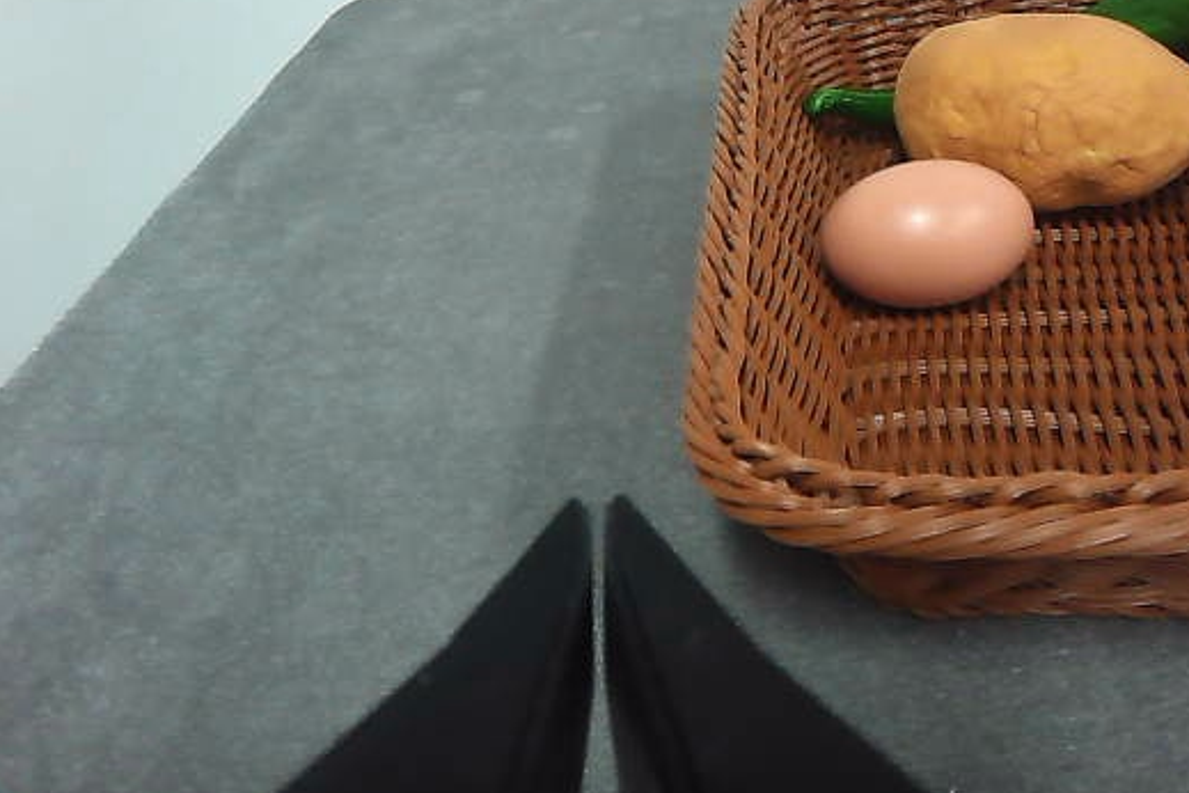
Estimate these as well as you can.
the pale pinkish fruit seen at (926, 234) measured width (cm): 6
closer to camera (the wicker basket seen at (766, 461) vs the pale pinkish fruit seen at (926, 234)): wicker basket
estimated 3D distance, the wicker basket seen at (766, 461) to the orange round fruit seen at (1057, 108) (cm): 17
